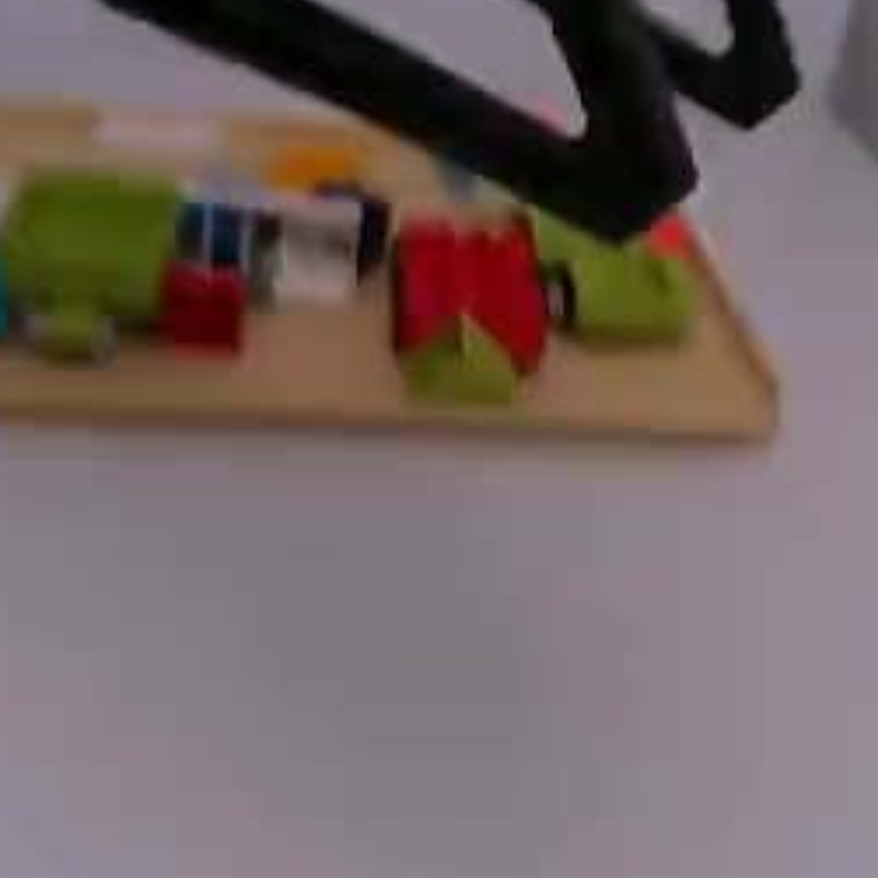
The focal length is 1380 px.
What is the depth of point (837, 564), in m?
0.486
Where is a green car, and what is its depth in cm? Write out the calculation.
Location: (613, 295)
Edge pixels: (542, 271), (689, 315)
Span in the image = √((689 − 542)² + (315 − 271)²) = 153 px
Real span ≈ 6.6 cm
Distance = focal length × real span / span in the image = 1380 × 6.6 / 153 = 59.5 cm
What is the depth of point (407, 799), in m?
0.378
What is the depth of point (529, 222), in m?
0.617
